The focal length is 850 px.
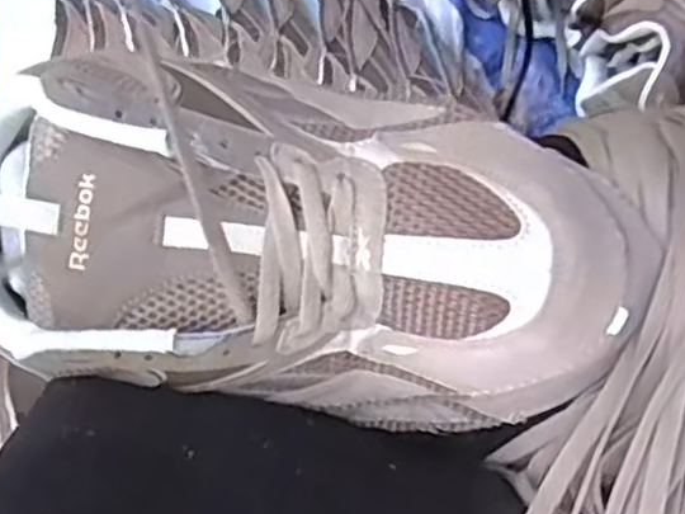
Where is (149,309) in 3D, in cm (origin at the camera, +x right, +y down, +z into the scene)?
(-6.9, 1.9, 30.2)

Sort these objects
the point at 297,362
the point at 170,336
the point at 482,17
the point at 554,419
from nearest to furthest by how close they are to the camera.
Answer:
the point at 170,336, the point at 297,362, the point at 554,419, the point at 482,17

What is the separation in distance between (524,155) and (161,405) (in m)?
0.163

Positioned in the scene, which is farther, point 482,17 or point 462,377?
point 482,17

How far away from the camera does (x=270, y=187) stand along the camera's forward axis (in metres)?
0.300

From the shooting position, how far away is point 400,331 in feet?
1.062

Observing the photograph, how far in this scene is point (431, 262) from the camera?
303 millimetres

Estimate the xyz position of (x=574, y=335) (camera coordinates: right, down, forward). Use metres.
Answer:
(0.081, 0.028, 0.309)

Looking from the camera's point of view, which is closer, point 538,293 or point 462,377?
point 538,293

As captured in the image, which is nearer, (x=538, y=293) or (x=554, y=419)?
(x=538, y=293)

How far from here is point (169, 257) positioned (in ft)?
0.992

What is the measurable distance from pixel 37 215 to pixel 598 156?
224 millimetres

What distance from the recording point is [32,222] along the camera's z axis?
299mm

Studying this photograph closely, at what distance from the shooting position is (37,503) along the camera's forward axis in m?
0.291

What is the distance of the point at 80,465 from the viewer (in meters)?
0.297

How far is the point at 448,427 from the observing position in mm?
366

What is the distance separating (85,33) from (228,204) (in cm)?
43.4

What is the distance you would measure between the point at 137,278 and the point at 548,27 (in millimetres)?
635

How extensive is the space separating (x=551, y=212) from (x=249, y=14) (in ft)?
1.563

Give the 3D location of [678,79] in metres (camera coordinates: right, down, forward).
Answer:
(0.260, -0.139, 0.690)

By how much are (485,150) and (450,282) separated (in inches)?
2.04

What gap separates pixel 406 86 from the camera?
0.684 m

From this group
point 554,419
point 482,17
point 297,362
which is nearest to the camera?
point 297,362
